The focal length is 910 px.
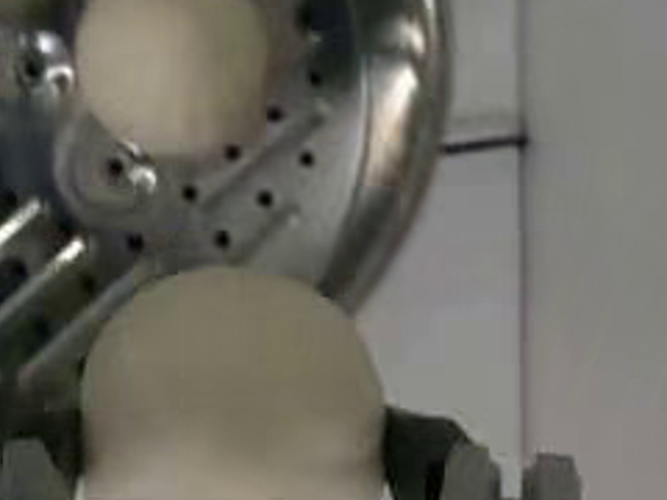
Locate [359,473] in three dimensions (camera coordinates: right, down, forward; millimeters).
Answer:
(5, 54, 228)

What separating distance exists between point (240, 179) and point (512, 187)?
0.250 m

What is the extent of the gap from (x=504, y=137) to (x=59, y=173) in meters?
0.312

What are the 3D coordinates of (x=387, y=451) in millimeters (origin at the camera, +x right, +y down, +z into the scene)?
(12, 50, 235)

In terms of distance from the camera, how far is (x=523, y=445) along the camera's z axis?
55.5 centimetres

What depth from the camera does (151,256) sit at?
0.359 metres

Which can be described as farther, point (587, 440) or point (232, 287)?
point (587, 440)

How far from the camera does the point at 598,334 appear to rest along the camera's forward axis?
501mm

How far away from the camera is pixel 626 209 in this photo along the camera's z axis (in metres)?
0.484

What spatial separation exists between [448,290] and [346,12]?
0.218m

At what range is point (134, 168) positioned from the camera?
359 mm

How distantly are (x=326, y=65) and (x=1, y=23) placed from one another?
136mm

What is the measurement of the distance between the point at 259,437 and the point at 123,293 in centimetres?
15.2

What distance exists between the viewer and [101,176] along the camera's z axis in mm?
356

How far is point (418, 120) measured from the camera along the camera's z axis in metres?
0.325

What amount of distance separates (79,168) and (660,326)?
11.01 inches

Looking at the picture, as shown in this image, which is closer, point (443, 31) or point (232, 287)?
point (232, 287)

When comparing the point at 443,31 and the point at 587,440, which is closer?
the point at 443,31

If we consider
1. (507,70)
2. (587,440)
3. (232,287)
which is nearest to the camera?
(232,287)

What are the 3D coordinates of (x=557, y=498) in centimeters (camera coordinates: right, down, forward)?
(3.9, 4.5, 17.4)

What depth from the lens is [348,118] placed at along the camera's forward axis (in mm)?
383

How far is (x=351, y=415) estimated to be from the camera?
232 mm

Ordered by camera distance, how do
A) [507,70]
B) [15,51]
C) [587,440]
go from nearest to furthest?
[15,51] < [587,440] < [507,70]
